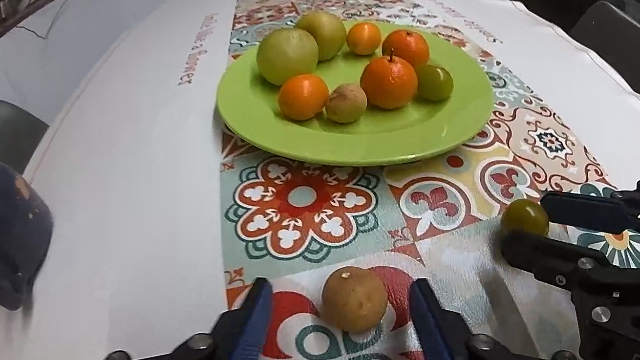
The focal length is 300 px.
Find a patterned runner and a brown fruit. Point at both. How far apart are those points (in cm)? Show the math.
Patterned runner: pixel (530, 150), depth: about 18.9 cm
Brown fruit: pixel (354, 299), depth: about 11.1 cm
Offset across the image: about 15.7 cm
Depth offset = 18.9 - 11.1 = 7.8 cm
Distance = sqrt(offset across the image^2 + depth offset^2) = sqrt(15.7^2 + 7.8^2) = 17.5 cm
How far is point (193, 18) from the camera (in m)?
0.417
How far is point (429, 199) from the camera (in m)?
0.166
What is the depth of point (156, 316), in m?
0.129
